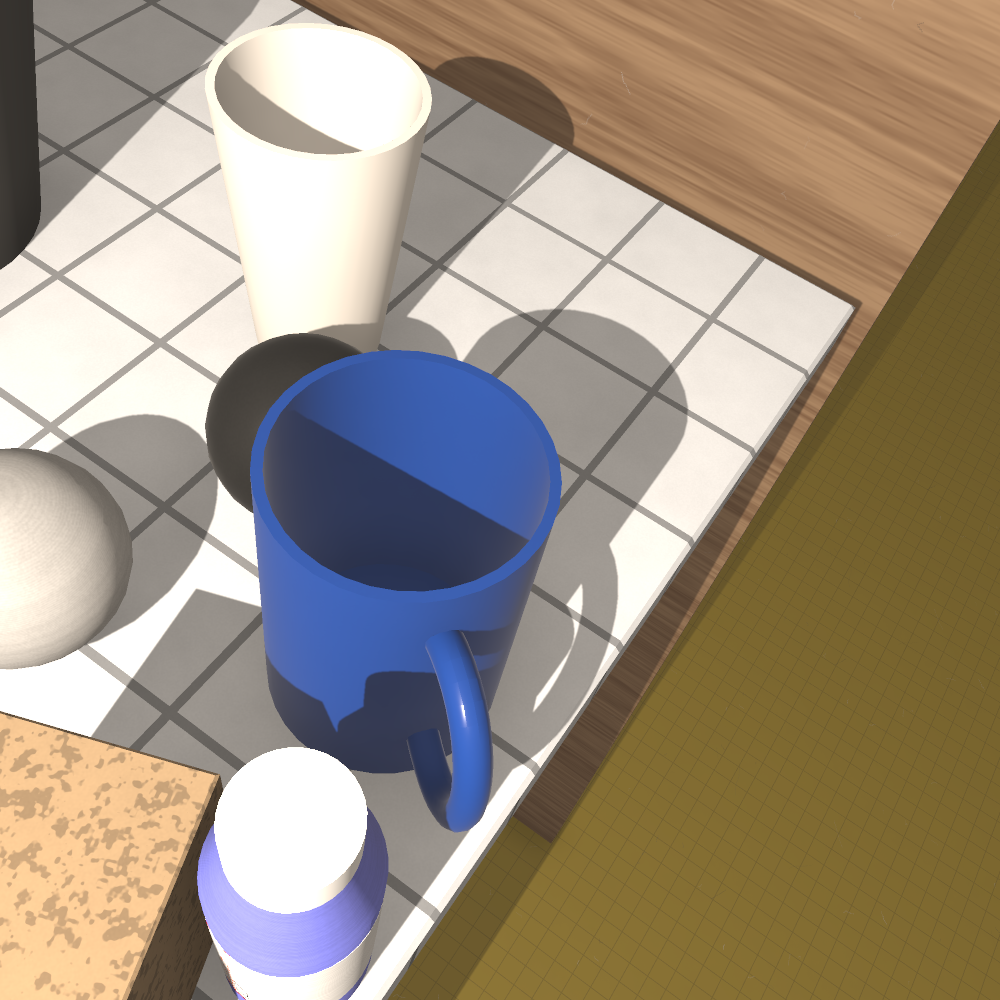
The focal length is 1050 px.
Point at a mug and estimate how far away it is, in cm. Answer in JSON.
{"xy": [399, 517], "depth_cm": 34.7}
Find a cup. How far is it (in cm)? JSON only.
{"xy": [318, 204], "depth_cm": 33.7}
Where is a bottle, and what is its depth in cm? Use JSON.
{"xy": [293, 878], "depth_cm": 20.4}
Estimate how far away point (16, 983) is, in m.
0.21
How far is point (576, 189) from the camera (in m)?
0.51
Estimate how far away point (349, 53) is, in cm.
36.6
